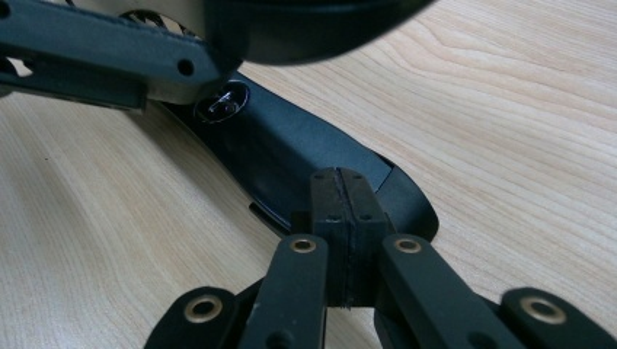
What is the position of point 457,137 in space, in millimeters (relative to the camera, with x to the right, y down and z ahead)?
(69, -17, 146)

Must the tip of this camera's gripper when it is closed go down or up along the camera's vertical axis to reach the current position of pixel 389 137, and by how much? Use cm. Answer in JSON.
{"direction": "up", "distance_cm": 2.4}

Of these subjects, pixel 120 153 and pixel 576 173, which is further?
pixel 120 153

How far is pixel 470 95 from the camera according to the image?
0.158 meters

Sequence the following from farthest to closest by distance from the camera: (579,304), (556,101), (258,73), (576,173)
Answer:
(258,73) > (556,101) > (576,173) > (579,304)

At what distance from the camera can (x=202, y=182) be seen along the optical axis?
149mm

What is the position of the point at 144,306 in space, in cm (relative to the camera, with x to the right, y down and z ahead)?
(-6.3, 5.1, 12.2)

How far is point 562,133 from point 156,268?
0.186 meters

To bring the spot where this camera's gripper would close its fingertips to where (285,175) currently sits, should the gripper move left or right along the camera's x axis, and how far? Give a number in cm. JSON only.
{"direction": "left", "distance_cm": 1.8}

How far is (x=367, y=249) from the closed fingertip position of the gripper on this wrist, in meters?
0.048

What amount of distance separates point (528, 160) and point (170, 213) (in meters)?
0.159

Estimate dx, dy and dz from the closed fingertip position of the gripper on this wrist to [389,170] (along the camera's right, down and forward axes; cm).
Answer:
(2.3, -0.8, 1.1)

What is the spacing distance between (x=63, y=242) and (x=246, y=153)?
91 mm

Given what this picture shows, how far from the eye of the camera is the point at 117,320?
120 mm

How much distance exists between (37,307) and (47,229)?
36 millimetres

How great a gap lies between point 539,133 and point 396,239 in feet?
0.407

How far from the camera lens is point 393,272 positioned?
0.054m

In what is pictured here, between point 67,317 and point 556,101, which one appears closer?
point 67,317

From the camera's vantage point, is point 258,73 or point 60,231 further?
point 258,73

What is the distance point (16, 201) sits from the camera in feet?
0.508

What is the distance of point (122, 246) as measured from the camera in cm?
13.6

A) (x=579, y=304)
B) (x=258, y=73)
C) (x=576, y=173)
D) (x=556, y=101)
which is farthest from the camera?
(x=258, y=73)

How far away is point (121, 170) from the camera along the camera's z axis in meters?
0.158

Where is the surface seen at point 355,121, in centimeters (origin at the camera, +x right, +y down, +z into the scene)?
(2.4, -2.6, 15.8)

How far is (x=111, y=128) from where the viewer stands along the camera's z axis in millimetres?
174

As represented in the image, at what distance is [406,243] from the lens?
60 mm
